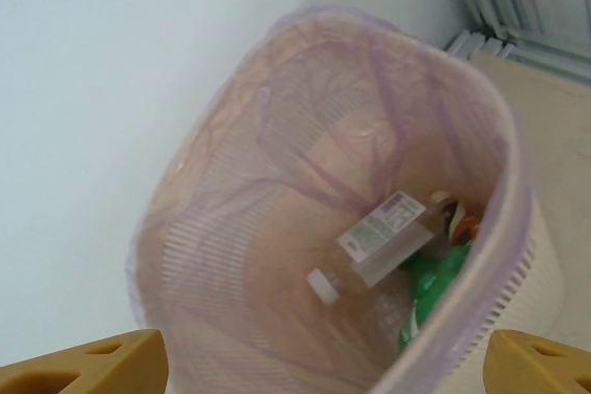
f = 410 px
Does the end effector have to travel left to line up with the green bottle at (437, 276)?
no
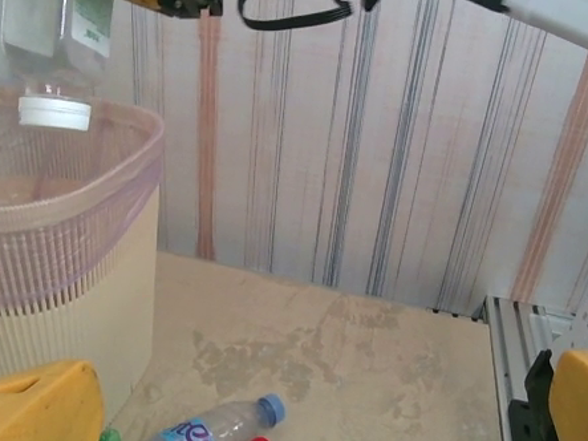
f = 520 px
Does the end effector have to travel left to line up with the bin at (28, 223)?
yes
